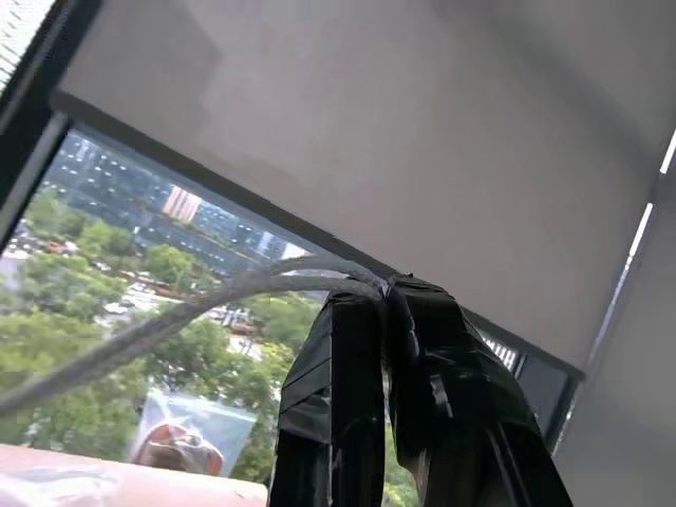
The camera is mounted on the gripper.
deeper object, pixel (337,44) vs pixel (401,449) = pixel (337,44)
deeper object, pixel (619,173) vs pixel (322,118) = pixel (619,173)
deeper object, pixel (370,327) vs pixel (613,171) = pixel (613,171)
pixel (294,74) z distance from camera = 56.1 cm
